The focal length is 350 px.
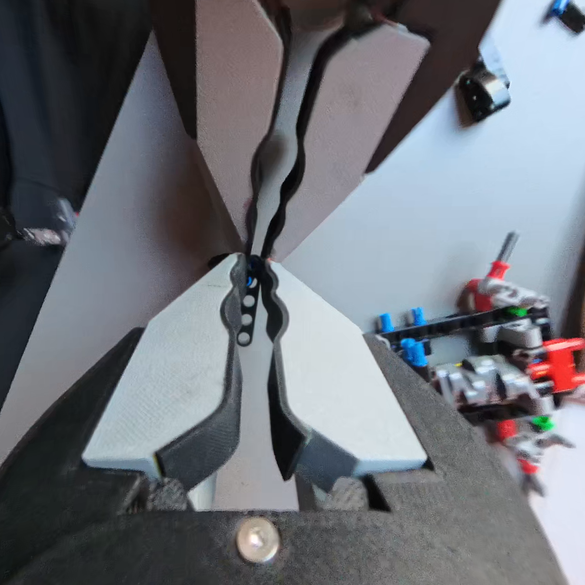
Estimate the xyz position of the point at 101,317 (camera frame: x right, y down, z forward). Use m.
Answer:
(-0.098, 0.013, 0.167)

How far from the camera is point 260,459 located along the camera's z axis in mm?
181

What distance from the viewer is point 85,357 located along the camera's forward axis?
0.548 feet

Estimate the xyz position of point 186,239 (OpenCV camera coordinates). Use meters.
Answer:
(-0.054, -0.026, 0.171)

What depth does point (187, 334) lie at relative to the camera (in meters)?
0.091

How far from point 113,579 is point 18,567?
16mm

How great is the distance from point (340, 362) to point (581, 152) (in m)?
0.189

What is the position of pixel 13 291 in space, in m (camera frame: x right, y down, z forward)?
(-0.224, -0.001, 0.256)

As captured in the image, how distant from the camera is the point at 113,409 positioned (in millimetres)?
69

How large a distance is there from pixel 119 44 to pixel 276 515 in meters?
0.346

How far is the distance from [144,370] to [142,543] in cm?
3.9

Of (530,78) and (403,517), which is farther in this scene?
(530,78)

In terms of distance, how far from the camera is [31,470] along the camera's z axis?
0.057 meters

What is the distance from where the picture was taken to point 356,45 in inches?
3.90

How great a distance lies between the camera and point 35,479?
55mm

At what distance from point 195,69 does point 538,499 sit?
0.250 m

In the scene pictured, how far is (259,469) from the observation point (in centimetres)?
18.1

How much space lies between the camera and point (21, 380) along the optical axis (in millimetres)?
163

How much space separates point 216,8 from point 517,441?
0.214 meters
